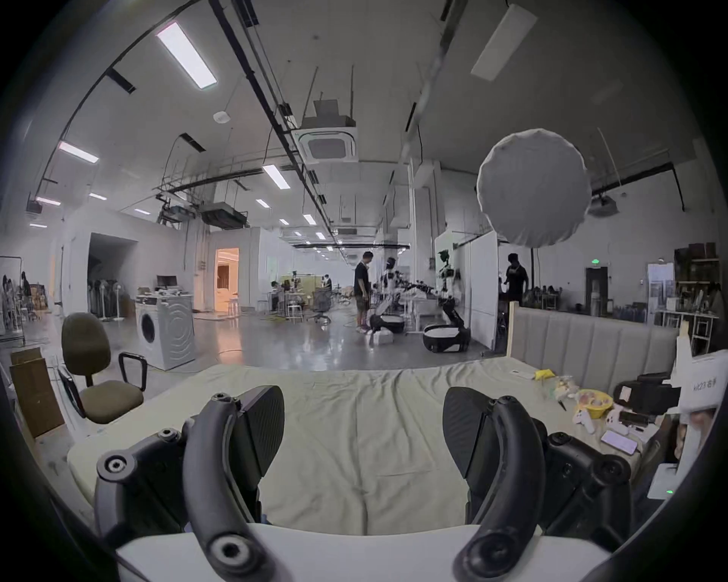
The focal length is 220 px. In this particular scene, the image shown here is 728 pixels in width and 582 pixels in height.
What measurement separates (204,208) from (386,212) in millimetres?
6467

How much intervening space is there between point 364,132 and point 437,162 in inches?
103.10

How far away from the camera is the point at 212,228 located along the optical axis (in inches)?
262.21

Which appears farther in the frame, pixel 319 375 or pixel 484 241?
pixel 484 241

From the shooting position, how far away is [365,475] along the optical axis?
1.384ft

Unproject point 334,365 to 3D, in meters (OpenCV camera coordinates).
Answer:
(-0.381, 0.937, 2.630)

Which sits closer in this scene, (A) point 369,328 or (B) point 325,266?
(A) point 369,328

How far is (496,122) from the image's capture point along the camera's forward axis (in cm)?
360.8

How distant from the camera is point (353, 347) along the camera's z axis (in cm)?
347.3

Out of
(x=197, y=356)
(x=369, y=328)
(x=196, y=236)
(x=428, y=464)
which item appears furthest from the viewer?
(x=196, y=236)

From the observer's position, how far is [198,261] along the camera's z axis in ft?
19.82

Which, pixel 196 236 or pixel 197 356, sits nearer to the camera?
pixel 197 356

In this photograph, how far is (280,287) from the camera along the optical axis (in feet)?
21.12

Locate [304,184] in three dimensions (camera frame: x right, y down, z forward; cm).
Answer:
(-153.6, -275.4, 497.4)

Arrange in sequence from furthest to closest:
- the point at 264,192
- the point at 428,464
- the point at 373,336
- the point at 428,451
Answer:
1. the point at 264,192
2. the point at 373,336
3. the point at 428,451
4. the point at 428,464

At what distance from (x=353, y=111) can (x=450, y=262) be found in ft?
14.35

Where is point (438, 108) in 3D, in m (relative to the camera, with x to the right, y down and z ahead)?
(1.752, -4.308, 3.657)

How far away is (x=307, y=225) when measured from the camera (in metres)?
7.71

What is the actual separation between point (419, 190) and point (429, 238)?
1.62 meters

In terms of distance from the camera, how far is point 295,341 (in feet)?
12.15

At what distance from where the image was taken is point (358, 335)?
4255 millimetres

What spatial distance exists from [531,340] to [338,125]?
347.4 cm

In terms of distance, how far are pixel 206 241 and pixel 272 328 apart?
190.52 inches
